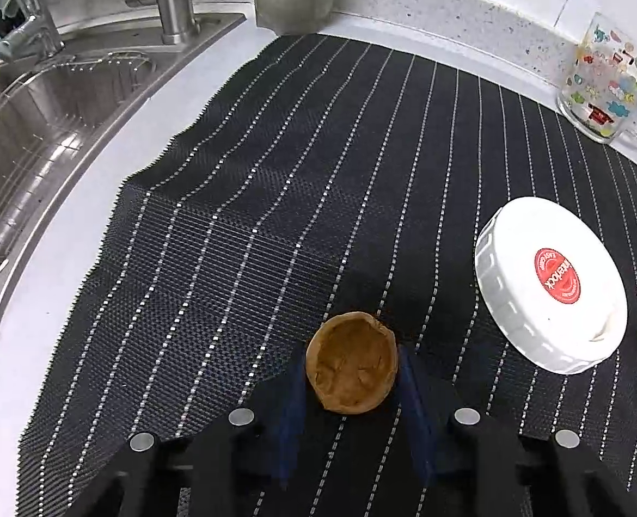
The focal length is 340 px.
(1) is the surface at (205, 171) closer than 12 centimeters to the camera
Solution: No
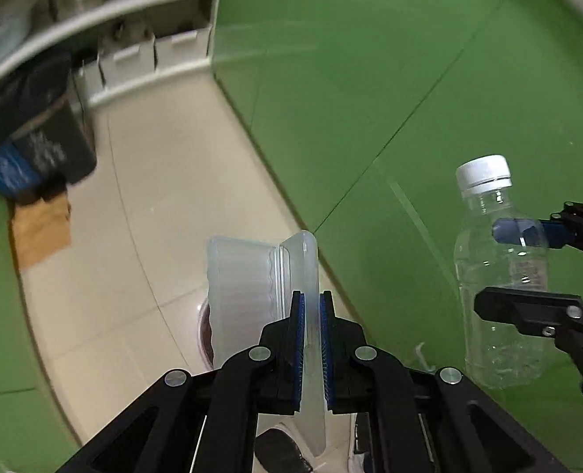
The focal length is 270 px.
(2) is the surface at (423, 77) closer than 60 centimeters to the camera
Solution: Yes
